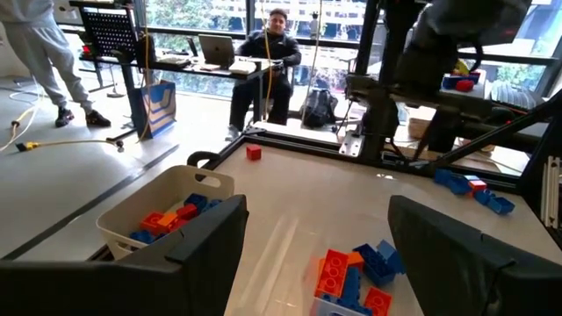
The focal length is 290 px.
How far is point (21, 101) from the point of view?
3505mm

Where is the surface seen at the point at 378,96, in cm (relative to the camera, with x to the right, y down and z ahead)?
(13.3, -9.0, 39.8)

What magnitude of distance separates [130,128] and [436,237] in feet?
10.998

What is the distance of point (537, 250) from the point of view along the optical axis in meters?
0.502

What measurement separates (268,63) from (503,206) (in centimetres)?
205.8

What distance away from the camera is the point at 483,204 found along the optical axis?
61.9 cm

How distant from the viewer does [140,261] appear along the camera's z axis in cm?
6.0

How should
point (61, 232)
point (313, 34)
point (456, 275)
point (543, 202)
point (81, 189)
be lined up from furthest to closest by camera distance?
point (313, 34)
point (81, 189)
point (61, 232)
point (543, 202)
point (456, 275)

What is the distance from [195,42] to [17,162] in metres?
1.807

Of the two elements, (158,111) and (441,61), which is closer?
(441,61)

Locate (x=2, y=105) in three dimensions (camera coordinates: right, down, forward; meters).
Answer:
(-3.354, -0.656, 3.358)

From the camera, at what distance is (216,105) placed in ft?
12.023

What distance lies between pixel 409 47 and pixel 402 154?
0.457 meters

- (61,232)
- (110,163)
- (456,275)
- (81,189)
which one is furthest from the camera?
(110,163)

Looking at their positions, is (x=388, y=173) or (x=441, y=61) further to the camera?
(x=388, y=173)

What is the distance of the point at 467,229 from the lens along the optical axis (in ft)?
0.245

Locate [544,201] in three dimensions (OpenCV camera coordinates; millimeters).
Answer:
(550, 86, 592)

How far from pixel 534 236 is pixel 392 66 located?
1.458ft

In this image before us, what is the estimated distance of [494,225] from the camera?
1.838ft

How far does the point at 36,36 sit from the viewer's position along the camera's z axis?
250.7 centimetres

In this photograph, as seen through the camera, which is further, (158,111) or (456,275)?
(158,111)

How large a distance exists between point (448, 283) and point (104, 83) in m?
4.385

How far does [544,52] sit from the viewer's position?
3.014 meters
